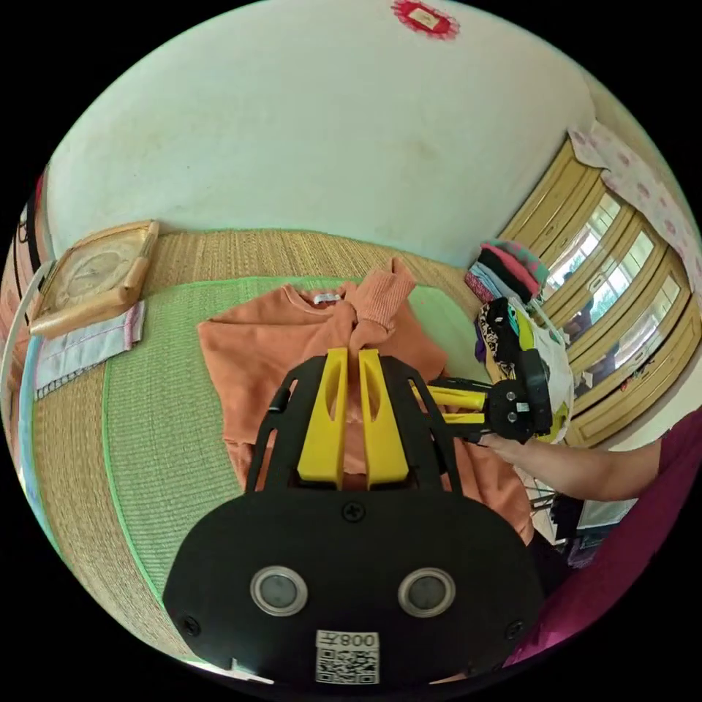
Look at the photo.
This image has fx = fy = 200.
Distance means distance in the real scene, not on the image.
Calculate the distance from point (176, 344) to point (319, 211). Reply in plain English.
~25.1 inches
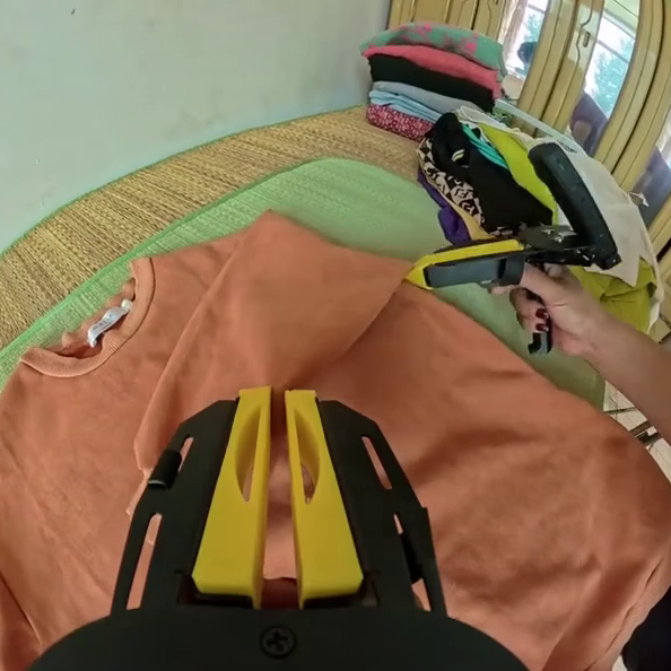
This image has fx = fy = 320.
Calculate the distance from point (231, 171) to point (320, 664). Reply in plain English.
~29.7 inches
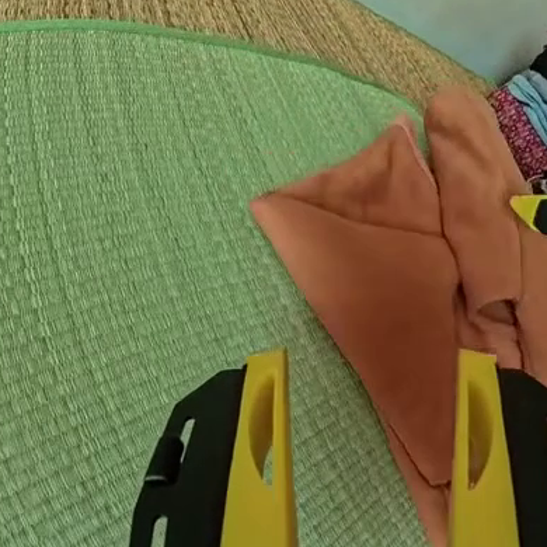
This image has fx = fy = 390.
Calculate the distance from point (117, 380) to point (543, 90). Reply in plain English.
~38.8 inches
